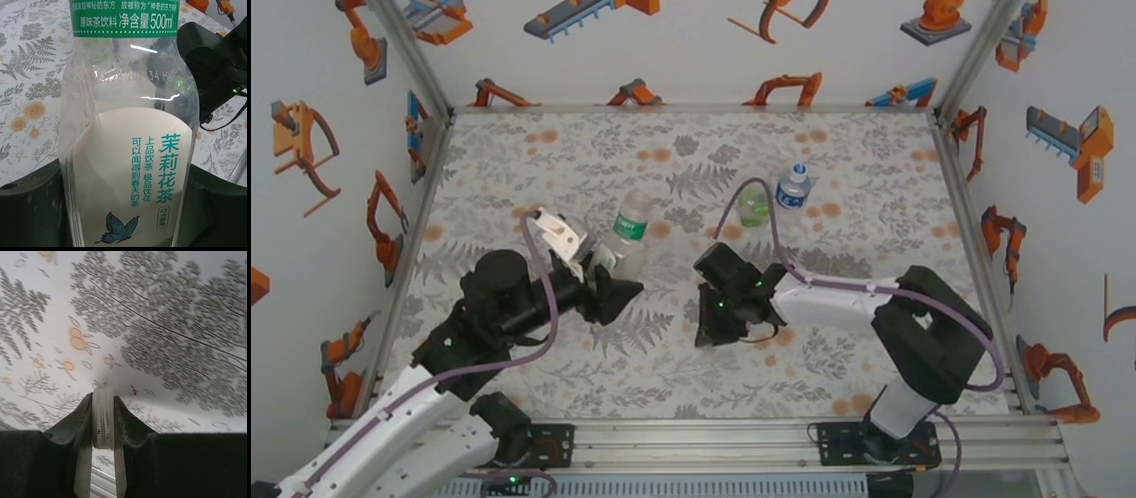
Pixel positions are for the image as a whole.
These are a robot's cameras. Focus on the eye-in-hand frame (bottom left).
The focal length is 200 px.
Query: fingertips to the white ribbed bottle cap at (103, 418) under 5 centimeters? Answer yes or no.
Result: yes
